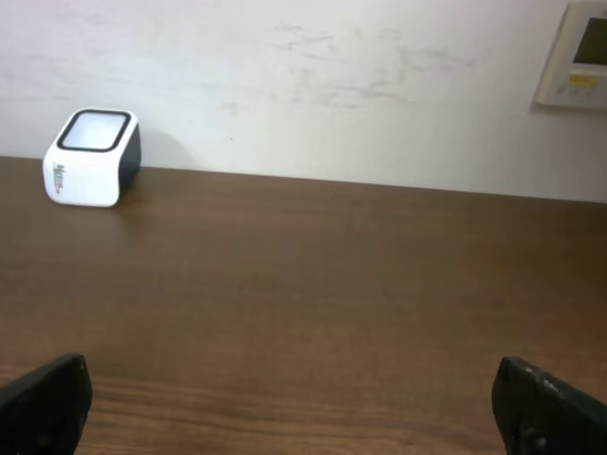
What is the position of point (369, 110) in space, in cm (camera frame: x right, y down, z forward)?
(9.3, -16.4, 58.0)

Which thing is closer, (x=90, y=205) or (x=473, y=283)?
(x=473, y=283)

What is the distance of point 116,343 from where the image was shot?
314 mm

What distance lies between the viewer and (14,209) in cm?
47.6

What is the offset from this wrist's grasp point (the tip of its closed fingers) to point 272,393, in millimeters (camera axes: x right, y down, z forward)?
(-19, 83, 194)

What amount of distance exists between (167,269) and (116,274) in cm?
4.7

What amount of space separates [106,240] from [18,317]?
0.413 ft

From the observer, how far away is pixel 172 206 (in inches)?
20.33

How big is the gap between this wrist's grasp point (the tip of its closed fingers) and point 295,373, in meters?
0.23

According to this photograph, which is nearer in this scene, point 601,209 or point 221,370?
point 221,370

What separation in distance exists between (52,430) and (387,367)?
27.5 centimetres

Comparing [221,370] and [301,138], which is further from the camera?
[301,138]

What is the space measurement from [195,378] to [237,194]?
31.0 centimetres

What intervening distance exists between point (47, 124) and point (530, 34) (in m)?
0.68

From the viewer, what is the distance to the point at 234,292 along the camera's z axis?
38.1 centimetres

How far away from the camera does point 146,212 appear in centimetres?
49.4

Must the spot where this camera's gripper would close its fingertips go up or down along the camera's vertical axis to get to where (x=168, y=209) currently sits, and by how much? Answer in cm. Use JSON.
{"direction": "up", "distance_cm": 5.7}

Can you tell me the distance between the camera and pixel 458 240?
504 mm

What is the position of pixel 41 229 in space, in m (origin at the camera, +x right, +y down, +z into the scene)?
(-0.292, 0.002, 0.443)

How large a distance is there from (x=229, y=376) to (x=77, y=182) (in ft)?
1.07

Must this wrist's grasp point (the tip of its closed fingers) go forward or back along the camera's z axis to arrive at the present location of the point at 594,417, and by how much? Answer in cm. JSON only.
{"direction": "back", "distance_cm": 2.9}

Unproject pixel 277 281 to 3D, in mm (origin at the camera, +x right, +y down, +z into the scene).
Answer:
(-26, 53, 402)

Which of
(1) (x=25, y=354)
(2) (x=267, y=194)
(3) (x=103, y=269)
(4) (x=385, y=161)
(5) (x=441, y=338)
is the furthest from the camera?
(4) (x=385, y=161)

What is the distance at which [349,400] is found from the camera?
0.953 feet

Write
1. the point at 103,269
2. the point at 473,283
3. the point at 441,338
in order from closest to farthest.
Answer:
the point at 441,338 < the point at 103,269 < the point at 473,283

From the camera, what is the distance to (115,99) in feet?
1.88

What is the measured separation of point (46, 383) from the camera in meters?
0.08
